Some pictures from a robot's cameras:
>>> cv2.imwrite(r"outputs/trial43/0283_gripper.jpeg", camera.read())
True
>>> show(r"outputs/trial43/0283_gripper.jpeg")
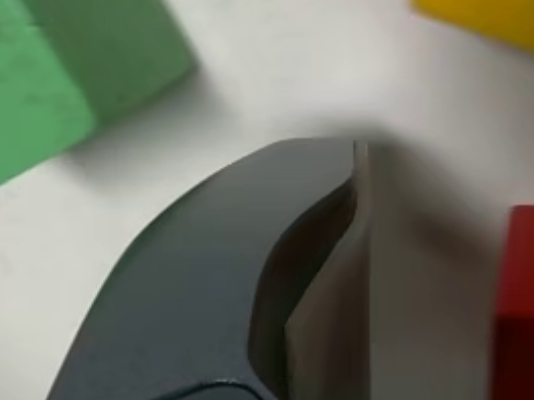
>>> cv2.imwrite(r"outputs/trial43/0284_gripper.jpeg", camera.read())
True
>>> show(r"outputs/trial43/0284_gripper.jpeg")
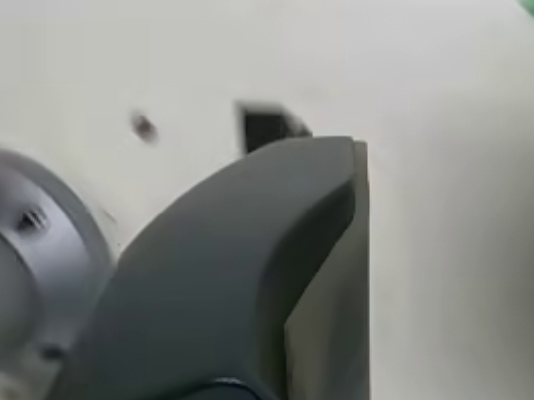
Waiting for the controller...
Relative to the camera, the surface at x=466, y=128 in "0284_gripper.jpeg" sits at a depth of 0.25 m.
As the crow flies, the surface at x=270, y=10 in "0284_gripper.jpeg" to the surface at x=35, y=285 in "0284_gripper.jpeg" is 0.15 m.
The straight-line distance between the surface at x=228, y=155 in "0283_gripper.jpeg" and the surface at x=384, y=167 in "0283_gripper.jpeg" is 0.03 m.
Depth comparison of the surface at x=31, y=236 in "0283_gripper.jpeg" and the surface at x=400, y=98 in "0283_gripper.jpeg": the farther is the surface at x=31, y=236 in "0283_gripper.jpeg".
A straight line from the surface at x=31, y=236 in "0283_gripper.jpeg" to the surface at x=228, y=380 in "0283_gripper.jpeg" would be 0.13 m long.
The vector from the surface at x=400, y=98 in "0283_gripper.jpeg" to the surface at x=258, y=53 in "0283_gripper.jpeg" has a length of 0.03 m.
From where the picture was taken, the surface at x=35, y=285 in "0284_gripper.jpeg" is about 0.33 m away.
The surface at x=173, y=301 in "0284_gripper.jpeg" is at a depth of 0.09 m.
